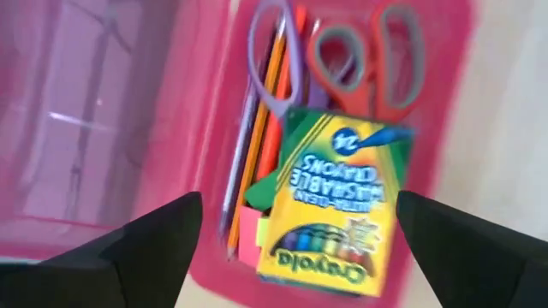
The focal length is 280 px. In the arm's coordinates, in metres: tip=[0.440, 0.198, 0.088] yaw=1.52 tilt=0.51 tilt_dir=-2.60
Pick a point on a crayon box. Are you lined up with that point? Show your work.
Crayon box: pixel (338, 205)
Where the gripper would land: (319, 196)
Error right in the image ≈ 0.009 m
Error up in the image ≈ -0.006 m
Image right, in the arm's axes = (cos(yaw), sin(yaw)) = (cos(1.52), sin(1.52)) = (0.051, 0.999)
Image up, in the arm's axes = (-sin(yaw), cos(yaw)) = (-0.999, 0.051)
Move = error right · image right + error up · image up = 0.009 · (0.051, 0.999) + (-0.006) · (-0.999, 0.051) = (0.006, 0.009) m
New position = tip + move = (0.440, 0.198) + (0.006, 0.009) = (0.446, 0.207) m
Length of the move = √(0.006² + 0.009²) = 0.011 m
Lined up (within 0.02 m)? 0.011 < 0.02, so yes
